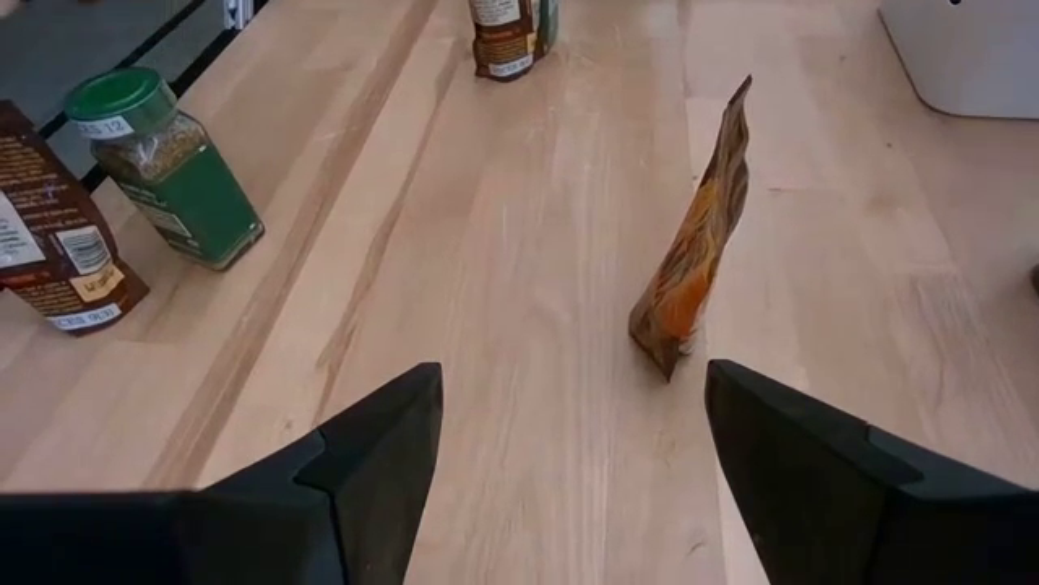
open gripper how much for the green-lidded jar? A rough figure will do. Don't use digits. Fifty-two millimetres.
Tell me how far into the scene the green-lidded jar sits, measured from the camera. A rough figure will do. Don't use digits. Two hundred fifty-five millimetres.
